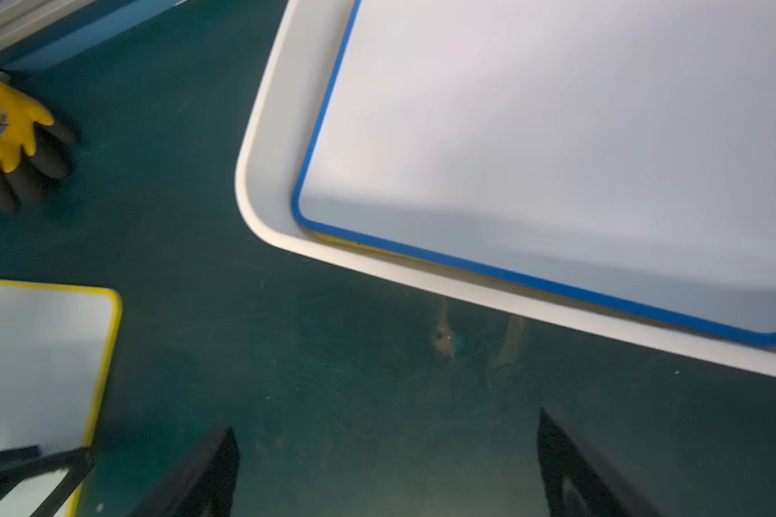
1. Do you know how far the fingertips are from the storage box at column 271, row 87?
I estimate 247 millimetres.
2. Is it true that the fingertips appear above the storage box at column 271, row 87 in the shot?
No.
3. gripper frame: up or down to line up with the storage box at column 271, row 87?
You'd move up.
